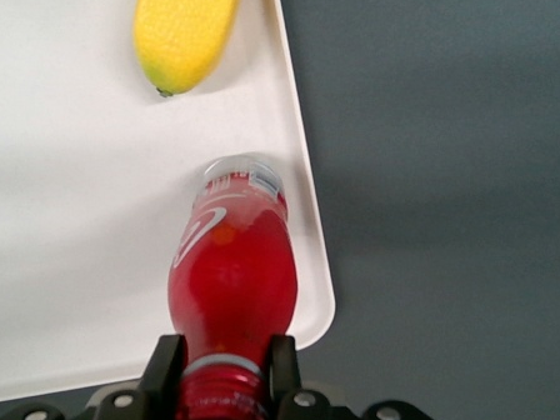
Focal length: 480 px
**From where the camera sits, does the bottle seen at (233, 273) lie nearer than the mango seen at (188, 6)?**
Yes.

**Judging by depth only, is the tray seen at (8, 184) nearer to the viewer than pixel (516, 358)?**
Yes.

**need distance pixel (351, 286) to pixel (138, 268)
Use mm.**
143

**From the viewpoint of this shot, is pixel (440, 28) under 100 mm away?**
No.

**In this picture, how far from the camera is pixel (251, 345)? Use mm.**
139

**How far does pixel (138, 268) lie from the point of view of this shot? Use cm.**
31.3

